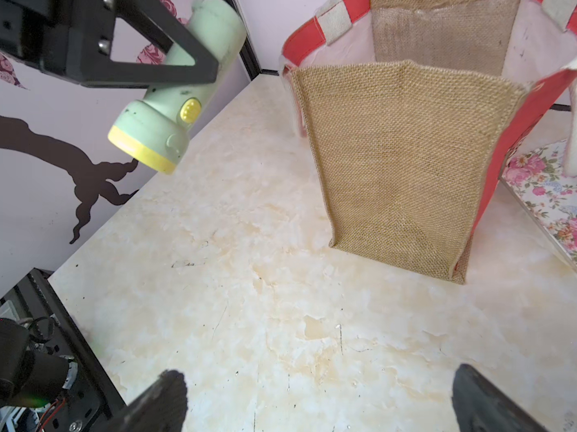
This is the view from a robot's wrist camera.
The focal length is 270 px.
what sideways move puts the gripper in line with the burlap tote bag at 404,162 (millimeters)? -> right 83 millimetres
Determine if the floral tray at 573,230 is positioned left of the end effector. Write 1 for yes and 0 for no. -> 0
